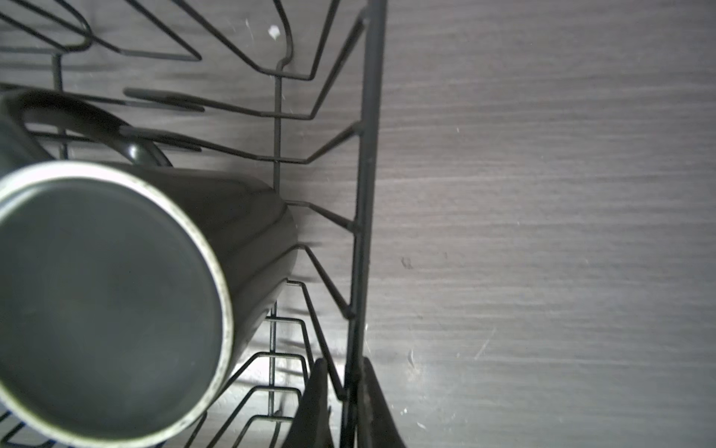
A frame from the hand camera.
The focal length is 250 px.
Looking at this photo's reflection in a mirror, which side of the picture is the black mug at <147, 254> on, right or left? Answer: Right.
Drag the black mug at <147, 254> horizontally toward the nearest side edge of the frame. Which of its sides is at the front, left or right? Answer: Left.
